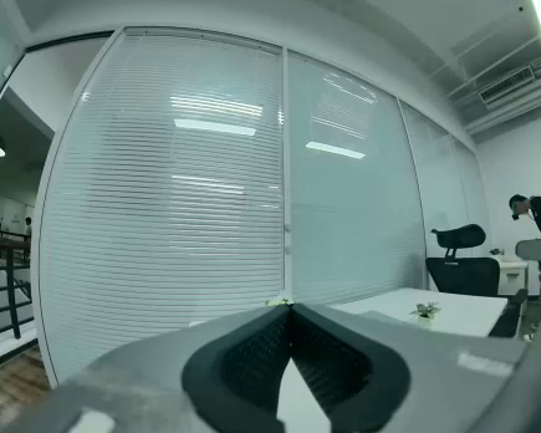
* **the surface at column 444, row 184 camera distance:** 134.4cm
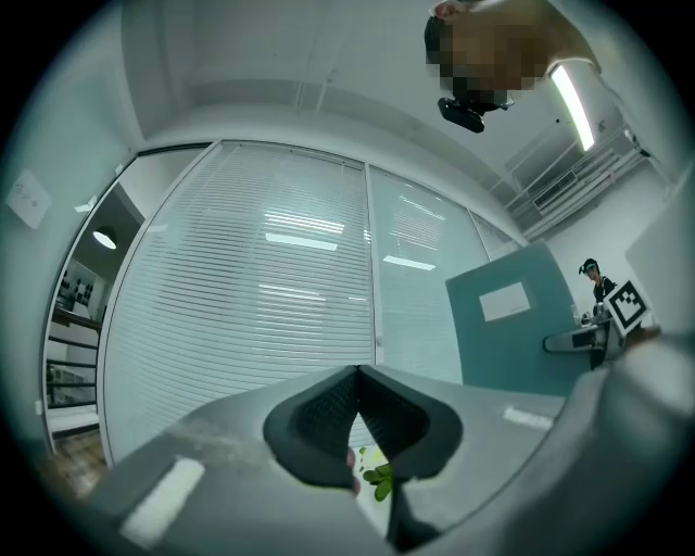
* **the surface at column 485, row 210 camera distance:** 159.8cm
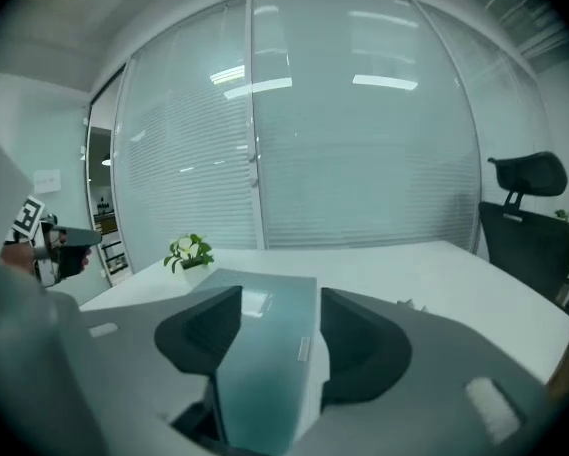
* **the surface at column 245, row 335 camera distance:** 17.5cm
